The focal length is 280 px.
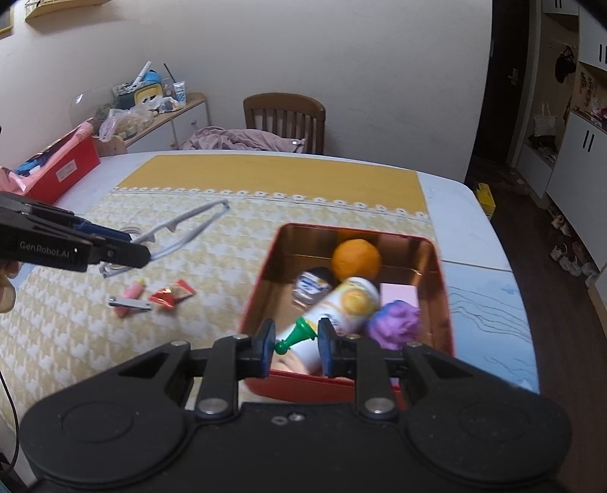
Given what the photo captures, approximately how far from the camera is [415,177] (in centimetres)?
54.1

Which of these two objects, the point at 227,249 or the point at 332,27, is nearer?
the point at 227,249

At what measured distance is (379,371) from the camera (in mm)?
73

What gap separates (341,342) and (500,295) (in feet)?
1.13

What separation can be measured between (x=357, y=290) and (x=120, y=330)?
285mm

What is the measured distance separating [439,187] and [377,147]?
78.7 cm

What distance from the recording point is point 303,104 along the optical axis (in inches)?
40.15

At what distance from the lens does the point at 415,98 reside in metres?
1.00

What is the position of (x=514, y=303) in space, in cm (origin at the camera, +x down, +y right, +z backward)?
(6.2, 30.3, -30.6)

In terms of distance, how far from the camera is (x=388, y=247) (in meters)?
0.33

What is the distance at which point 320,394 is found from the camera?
0.697ft

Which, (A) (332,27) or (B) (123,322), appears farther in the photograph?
(A) (332,27)

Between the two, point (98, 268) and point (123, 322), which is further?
point (98, 268)

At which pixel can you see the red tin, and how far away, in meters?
[426,278], 0.315 meters

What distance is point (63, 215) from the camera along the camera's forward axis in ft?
0.60

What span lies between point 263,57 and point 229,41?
190mm

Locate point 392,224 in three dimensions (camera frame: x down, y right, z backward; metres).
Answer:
(-0.054, 0.150, -0.426)

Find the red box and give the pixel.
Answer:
(342, 385)

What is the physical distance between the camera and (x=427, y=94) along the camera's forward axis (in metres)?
0.97
